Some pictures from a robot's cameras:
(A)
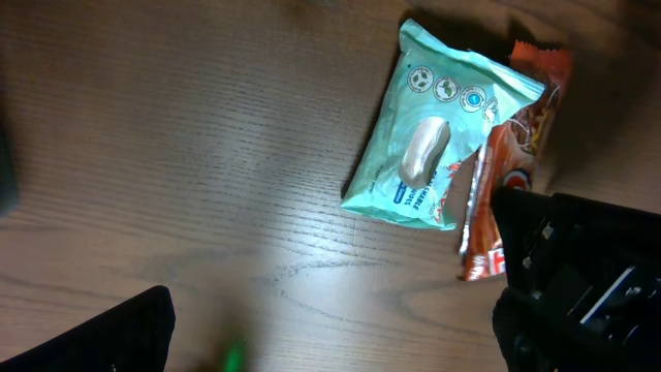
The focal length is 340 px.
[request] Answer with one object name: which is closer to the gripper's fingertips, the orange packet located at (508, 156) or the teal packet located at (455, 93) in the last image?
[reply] teal packet
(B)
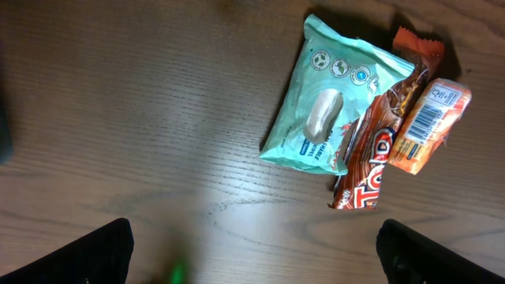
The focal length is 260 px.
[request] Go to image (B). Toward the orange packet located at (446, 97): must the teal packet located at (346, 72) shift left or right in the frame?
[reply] right
